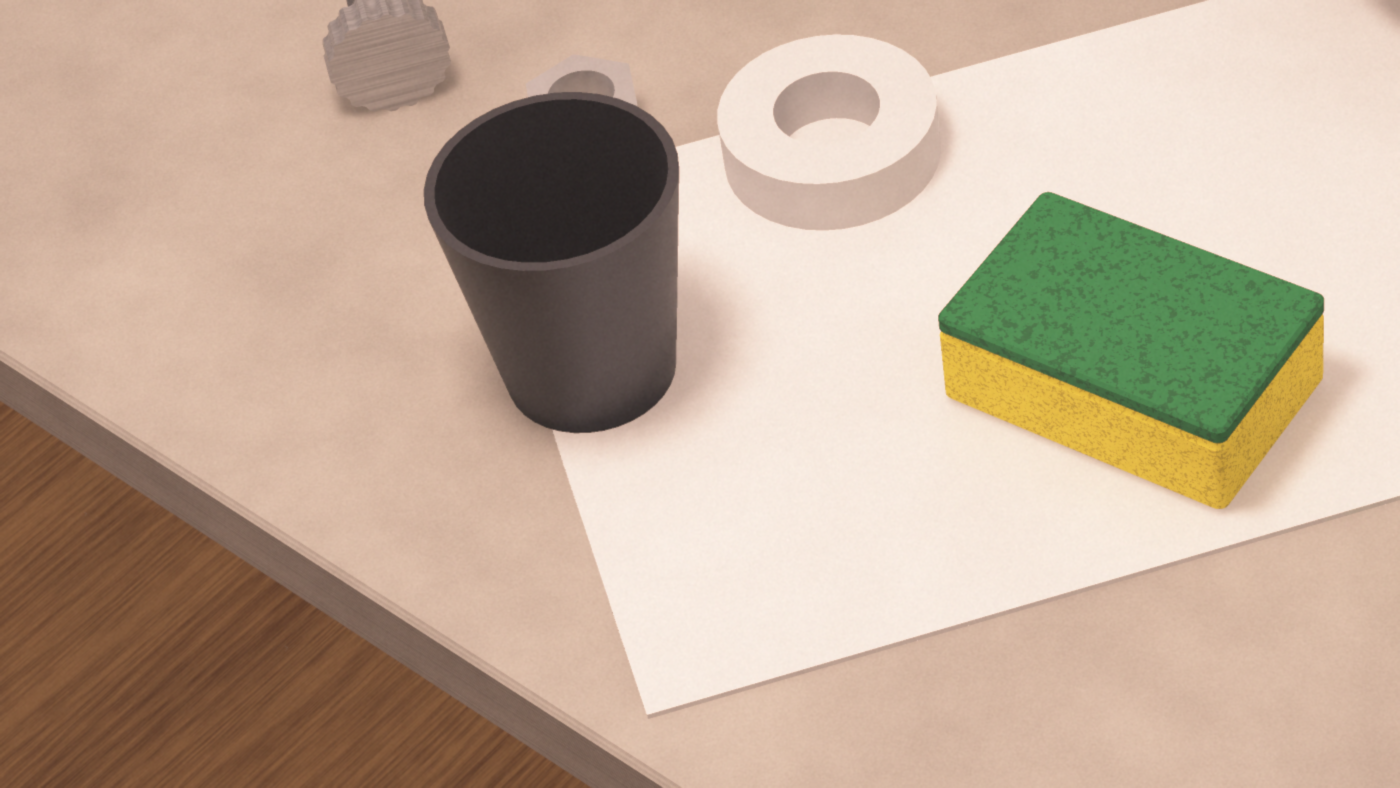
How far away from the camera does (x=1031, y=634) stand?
88.9 centimetres

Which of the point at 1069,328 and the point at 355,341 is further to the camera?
the point at 355,341

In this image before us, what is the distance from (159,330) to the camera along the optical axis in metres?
1.007

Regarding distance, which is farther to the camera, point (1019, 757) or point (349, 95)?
point (349, 95)

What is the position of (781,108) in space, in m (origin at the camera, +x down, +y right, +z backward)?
(-0.086, 0.024, -1.018)

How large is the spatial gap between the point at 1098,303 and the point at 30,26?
392mm

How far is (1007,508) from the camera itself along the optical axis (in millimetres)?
917

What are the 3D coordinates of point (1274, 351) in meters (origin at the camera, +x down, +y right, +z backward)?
(-0.011, 0.152, -0.899)

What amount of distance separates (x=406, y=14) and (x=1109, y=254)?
24.1 cm

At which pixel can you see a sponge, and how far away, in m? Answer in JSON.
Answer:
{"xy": [1133, 348], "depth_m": 0.906}

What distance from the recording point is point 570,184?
956 millimetres

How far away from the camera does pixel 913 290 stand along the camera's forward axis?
3.206 ft

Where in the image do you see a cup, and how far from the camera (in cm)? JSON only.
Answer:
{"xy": [557, 206], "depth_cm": 96.1}

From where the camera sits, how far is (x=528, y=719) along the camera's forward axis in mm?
905

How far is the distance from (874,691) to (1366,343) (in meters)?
0.177

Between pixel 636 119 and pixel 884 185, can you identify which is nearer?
pixel 636 119

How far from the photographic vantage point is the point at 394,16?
3.398ft

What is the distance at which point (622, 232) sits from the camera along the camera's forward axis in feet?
3.156

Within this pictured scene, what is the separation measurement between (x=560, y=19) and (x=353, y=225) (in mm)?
106
